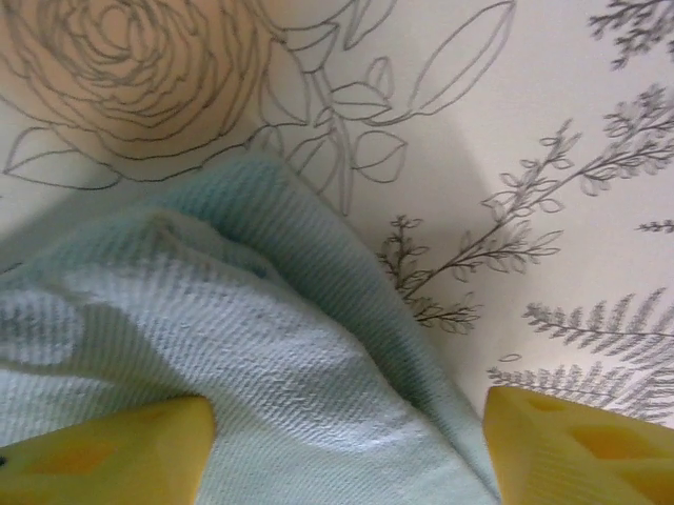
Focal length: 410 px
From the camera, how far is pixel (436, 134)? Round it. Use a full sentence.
Pixel (436, 134) has a depth from the camera of 7 centimetres.
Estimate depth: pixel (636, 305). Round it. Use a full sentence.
From where the picture was taken, pixel (636, 305) is about 10 centimetres away.
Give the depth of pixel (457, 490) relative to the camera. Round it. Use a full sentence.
The depth of pixel (457, 490) is 12 centimetres.
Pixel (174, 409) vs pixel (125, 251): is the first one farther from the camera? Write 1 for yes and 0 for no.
1
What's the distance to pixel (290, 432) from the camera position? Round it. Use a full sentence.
The distance between the lens and pixel (290, 432) is 9 centimetres.
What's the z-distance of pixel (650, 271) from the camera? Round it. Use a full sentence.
Pixel (650, 271) sits 9 centimetres from the camera.
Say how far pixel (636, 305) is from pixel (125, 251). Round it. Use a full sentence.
Pixel (636, 305) and pixel (125, 251) are 11 centimetres apart.
